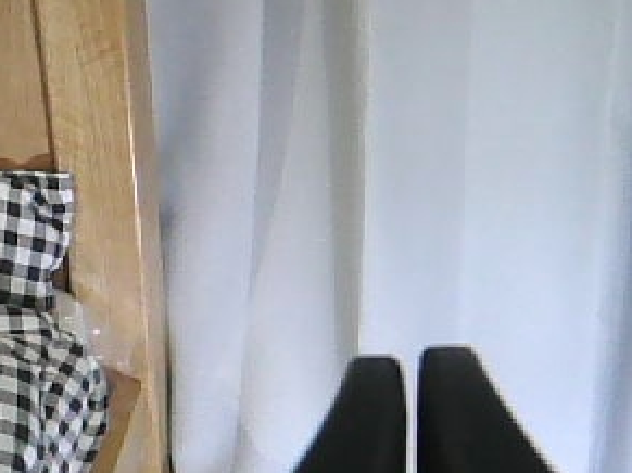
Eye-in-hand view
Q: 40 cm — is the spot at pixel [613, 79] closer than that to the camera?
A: no
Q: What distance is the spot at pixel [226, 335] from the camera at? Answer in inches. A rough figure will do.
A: roughly 38 in
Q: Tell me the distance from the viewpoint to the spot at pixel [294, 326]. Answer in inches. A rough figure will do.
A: roughly 38 in
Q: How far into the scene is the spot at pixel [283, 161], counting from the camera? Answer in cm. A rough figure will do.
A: roughly 92 cm
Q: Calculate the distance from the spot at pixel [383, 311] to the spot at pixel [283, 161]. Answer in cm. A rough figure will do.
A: roughly 15 cm
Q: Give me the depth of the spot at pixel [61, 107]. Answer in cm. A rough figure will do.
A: roughly 79 cm
